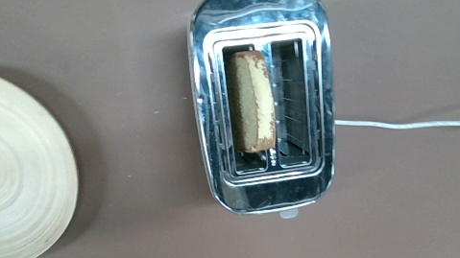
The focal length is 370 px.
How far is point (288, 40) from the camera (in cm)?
39.5
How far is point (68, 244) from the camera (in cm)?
61.0
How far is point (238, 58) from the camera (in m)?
0.381
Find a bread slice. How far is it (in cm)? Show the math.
Location: (250, 91)
Endpoints: (246, 51), (256, 152)
Span in pixels = sqrt((256 - 246)**2 + (152 - 51)**2) = 101 px
Physical span ~ 10.4 cm
Distance from the camera = focal length * physical span / span in pixels = 370 * 10.4 / 101 = 38.1 cm
